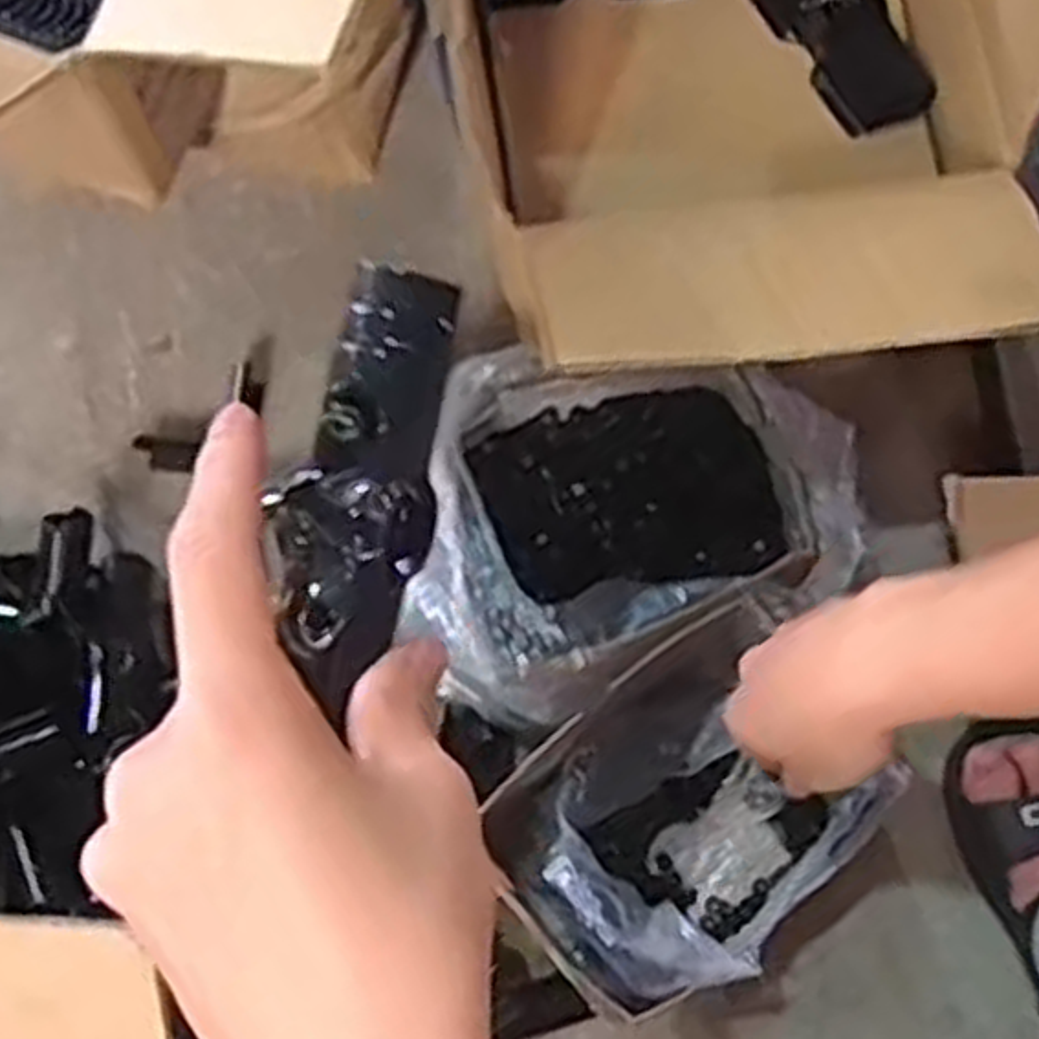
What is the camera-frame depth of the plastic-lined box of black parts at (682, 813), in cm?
73.5
